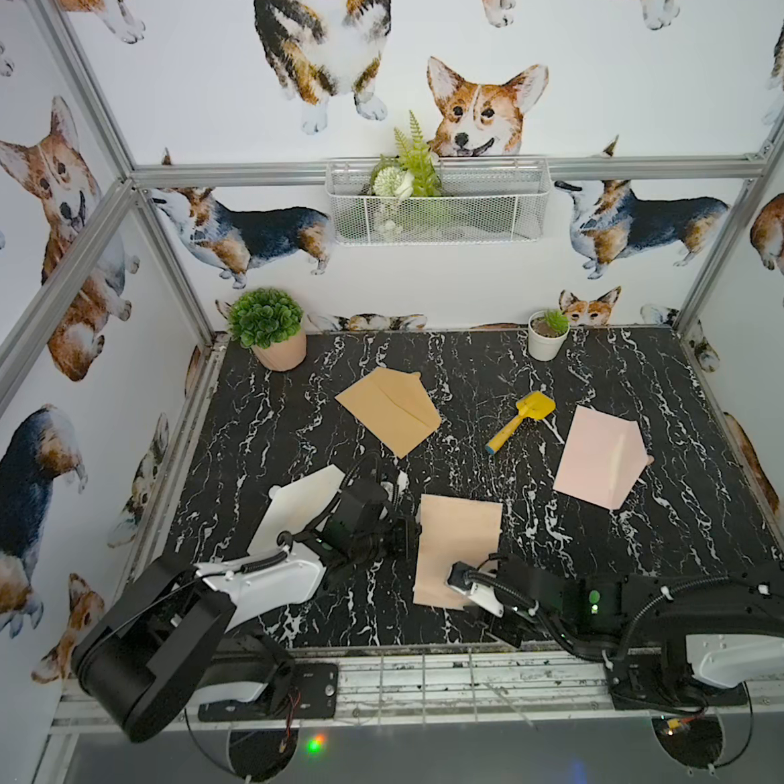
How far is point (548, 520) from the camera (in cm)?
93.1
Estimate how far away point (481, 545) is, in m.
0.890
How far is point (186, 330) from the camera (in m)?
1.207
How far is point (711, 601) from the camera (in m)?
0.510
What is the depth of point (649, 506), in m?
0.946
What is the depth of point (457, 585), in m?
0.693
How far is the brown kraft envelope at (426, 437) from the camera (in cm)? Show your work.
Endpoints: (409, 456), (442, 418)
Real size ≈ 10.7 cm
Size in pixels = √((442 - 409)² + (456 - 418)²) = 50 px
Focal length ≈ 500 px
Distance from the camera = focal length · real size / size in pixels = 500 · 10.7 / 50 = 107.0 cm
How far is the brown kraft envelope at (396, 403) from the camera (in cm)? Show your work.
Endpoints: (371, 428), (421, 378)
Real size ≈ 15.3 cm
Size in pixels = √((421 - 371)² + (428 - 378)²) = 71 px
Distance from the camera = focal length · real size / size in pixels = 500 · 15.3 / 71 = 107.7 cm
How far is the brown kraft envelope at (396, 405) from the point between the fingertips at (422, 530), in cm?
30.0
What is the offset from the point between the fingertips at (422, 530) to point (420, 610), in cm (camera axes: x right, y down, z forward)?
-0.4, 11.6, -5.4
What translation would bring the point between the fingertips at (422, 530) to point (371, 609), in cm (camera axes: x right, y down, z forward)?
-8.4, 11.4, -5.4
